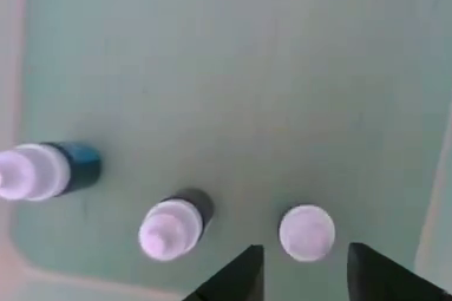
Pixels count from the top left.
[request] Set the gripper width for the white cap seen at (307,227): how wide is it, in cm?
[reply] 1.8
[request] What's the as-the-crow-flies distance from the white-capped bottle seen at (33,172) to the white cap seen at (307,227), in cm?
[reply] 8.4
